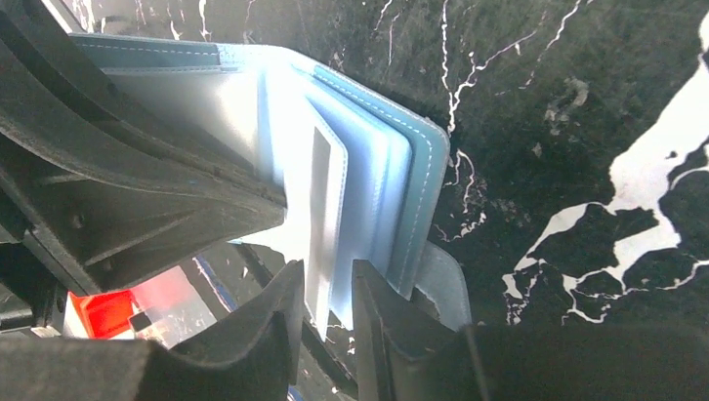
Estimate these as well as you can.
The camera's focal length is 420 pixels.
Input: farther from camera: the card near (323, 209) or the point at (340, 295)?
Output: The point at (340, 295)
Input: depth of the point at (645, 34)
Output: Around 7.9 cm
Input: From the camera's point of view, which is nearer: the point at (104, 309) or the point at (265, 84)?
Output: The point at (265, 84)
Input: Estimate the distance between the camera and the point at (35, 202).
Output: Around 11.5 cm
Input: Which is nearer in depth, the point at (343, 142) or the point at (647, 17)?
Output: The point at (647, 17)
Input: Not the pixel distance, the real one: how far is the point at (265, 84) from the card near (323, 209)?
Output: Around 5.7 cm
